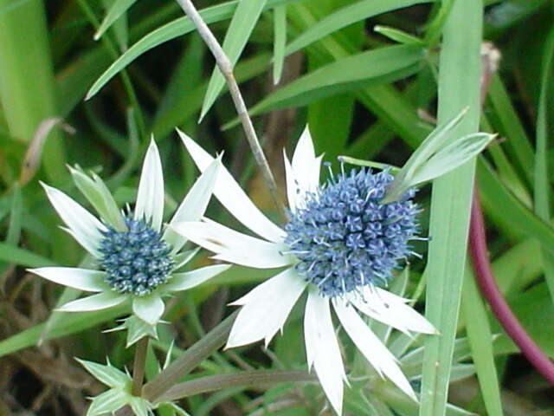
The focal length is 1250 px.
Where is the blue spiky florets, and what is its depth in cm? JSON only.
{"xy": [351, 233], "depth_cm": 11.3}
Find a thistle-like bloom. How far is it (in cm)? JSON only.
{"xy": [131, 243], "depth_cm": 11.8}
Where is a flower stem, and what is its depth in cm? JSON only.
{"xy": [235, 382], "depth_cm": 11.8}
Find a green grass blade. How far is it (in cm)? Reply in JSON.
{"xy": [343, 76], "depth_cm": 14.5}
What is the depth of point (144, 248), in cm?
11.7
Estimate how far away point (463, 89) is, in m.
0.13
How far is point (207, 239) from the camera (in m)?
0.11
